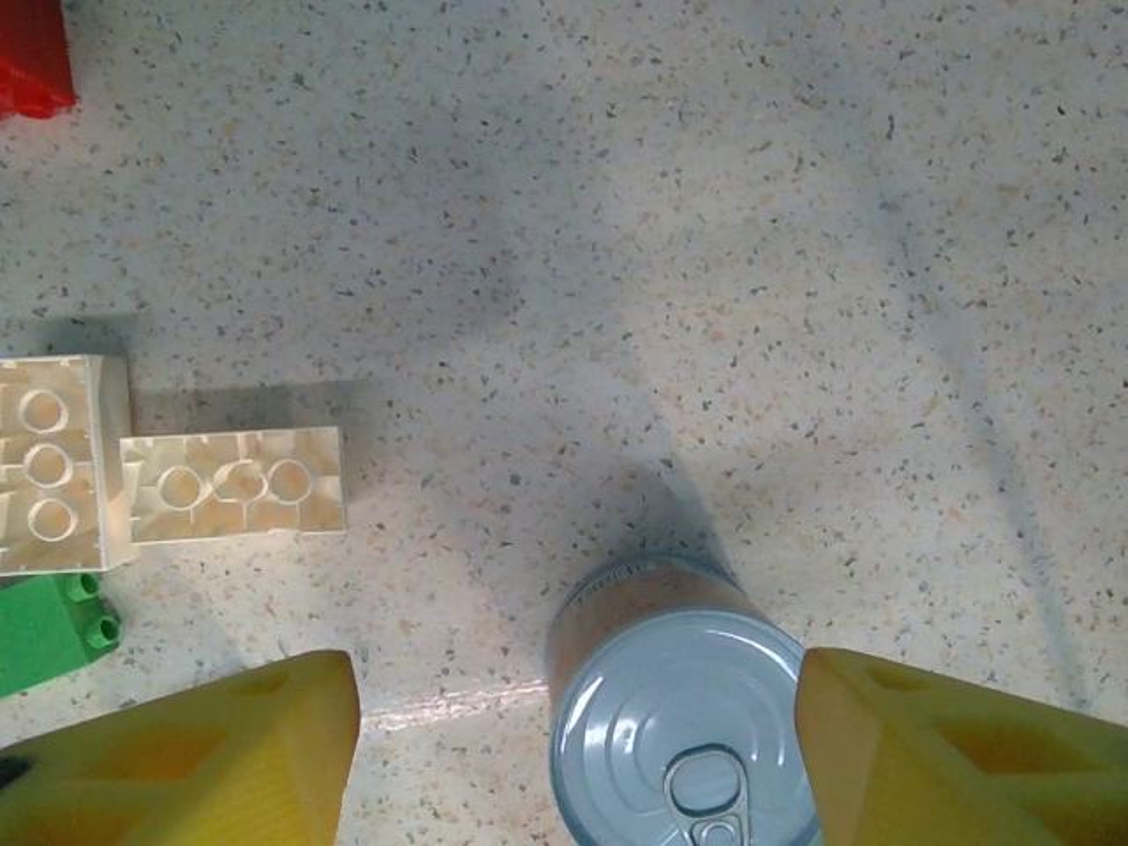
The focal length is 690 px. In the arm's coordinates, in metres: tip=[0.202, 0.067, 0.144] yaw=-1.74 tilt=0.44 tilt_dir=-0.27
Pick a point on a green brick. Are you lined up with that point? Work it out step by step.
Green brick: at (57, 624)
Going straight down, the gripper lands at: (556, 525)
Gap right in the picture ≈ -0.154 m
Gap up in the picture ≈ -0.025 m
Picture right, in the arm's axes = (cos(yaw), sin(yaw)) = (cos(-1.74), sin(-1.74)) = (-0.168, -0.986)
Picture up, in the arm's axes = (-sin(yaw), cos(yaw)) = (0.986, -0.168)
Move = gap right × picture right + gap up × picture up = -0.154 × (-0.168, -0.986) + (-0.025) × (0.986, -0.168) = (0.001, 0.156) m
Goal = tip + move = (0.202, 0.067) + (0.001, 0.156) = (0.203, 0.223) m
Length of the move = √(0.001² + 0.156²) = 0.156 m
Lined up (within 0.02 m)? 0.156 ≥ 0.02, so no
